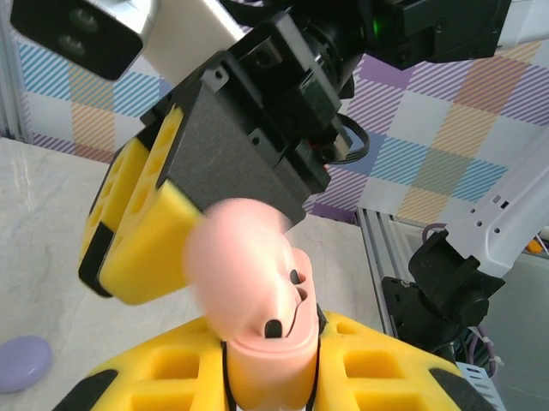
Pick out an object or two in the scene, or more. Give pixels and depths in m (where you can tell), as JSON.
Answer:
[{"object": "charging case", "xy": [266, 351], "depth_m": 0.063}, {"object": "blurred pink lid", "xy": [236, 253]}]

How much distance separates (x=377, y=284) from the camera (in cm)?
52.5

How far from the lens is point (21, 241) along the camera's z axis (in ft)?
1.43

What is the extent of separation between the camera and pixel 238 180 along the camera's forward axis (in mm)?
108

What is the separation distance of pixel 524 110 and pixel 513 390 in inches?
18.26

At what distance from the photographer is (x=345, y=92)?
0.748 ft

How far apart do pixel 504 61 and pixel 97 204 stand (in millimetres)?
668

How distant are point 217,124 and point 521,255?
0.81 metres

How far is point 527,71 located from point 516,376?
18.91 inches

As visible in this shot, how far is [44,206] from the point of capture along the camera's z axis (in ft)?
1.64

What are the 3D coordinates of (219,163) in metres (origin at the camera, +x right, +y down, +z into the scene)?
(-0.015, -0.013, 0.103)

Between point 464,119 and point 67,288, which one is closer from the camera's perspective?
point 67,288

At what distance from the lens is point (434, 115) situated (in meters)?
0.61

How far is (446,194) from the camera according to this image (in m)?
0.69

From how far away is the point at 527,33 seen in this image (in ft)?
0.68

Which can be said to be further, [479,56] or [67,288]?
[67,288]

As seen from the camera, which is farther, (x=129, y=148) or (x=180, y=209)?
(x=129, y=148)

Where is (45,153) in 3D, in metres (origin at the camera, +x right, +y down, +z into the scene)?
(-0.419, -0.099, 0.624)
